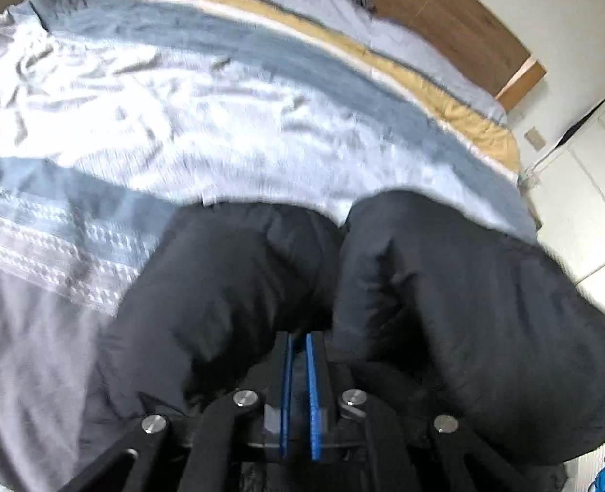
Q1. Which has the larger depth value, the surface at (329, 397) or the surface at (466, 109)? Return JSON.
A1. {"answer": "surface at (466, 109)"}

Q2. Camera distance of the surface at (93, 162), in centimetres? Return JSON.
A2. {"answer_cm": 21.1}

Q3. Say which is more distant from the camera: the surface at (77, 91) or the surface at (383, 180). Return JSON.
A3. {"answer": "surface at (383, 180)"}

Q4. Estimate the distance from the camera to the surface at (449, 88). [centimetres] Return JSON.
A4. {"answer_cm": 83.1}

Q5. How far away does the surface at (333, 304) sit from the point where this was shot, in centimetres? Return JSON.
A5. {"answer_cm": 18.6}

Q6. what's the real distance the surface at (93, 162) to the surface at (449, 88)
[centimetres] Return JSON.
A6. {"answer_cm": 105.1}

